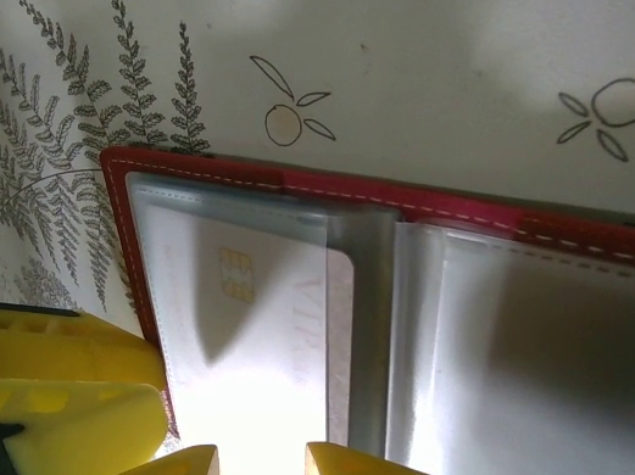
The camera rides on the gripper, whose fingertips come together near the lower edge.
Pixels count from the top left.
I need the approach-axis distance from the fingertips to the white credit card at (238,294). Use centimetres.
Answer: about 2.2 cm
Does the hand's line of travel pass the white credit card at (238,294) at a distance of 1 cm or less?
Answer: no
